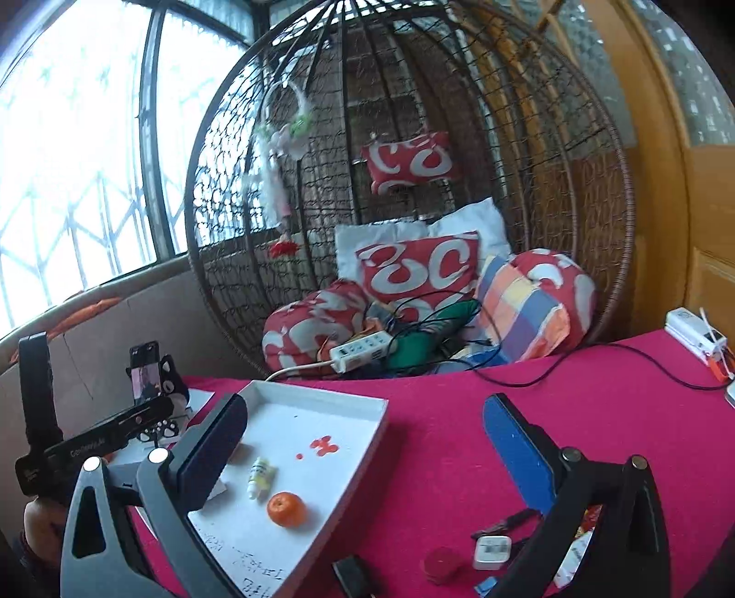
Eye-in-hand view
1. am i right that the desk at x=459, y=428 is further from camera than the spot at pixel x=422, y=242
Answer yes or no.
no
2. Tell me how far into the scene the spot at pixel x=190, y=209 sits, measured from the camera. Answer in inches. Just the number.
20.4
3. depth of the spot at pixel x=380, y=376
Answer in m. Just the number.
0.525
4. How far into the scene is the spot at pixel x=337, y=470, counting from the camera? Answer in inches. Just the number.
11.7
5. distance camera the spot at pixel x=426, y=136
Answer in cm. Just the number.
78.8
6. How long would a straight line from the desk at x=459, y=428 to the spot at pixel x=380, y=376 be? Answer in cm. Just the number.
22.3
